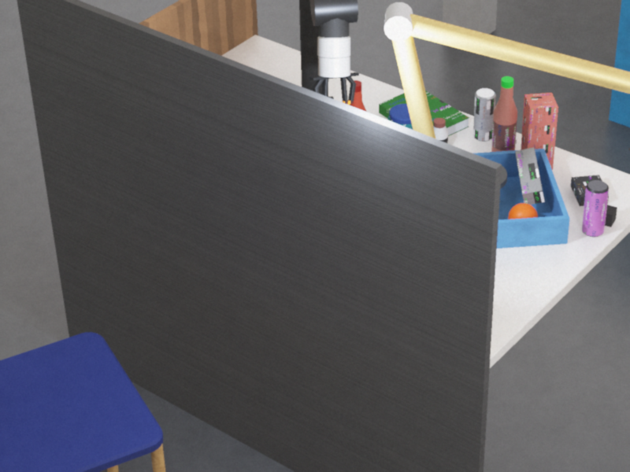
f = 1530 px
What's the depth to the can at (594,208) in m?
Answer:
3.59
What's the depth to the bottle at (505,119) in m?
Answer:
3.83
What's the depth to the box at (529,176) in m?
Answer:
3.68
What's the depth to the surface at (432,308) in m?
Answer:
3.28
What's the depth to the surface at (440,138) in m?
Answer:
3.88
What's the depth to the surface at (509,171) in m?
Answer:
3.84
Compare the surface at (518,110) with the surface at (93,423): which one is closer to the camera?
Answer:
surface at (93,423)
